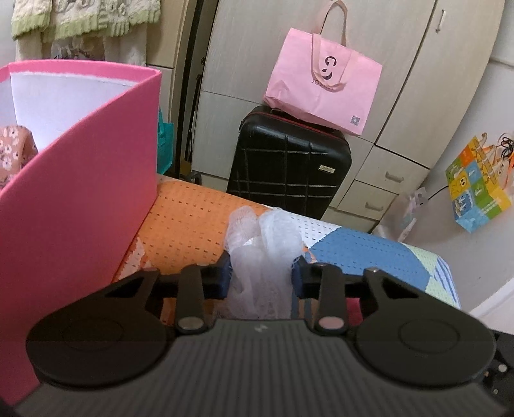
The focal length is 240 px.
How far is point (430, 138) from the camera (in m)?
0.780
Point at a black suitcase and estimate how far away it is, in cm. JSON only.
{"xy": [289, 160], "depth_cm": 68.0}
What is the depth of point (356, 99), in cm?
62.1
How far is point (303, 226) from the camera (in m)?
0.212
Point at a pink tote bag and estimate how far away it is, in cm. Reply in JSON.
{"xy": [324, 83], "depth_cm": 61.7}
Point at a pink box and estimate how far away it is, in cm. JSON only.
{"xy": [77, 192], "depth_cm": 7.7}
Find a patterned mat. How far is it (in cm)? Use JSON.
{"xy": [186, 225], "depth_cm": 18.1}
